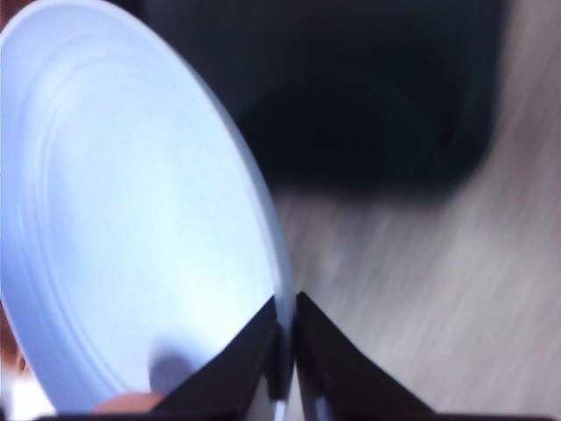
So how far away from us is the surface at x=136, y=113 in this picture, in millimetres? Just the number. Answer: 146
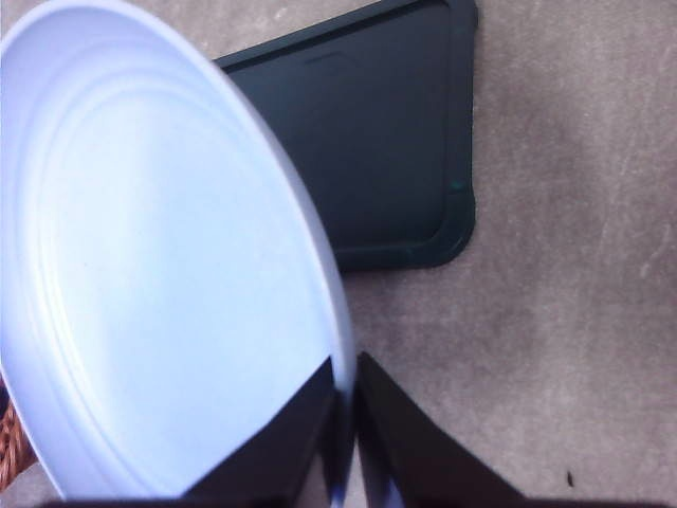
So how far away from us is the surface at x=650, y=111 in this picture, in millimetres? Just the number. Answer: 206
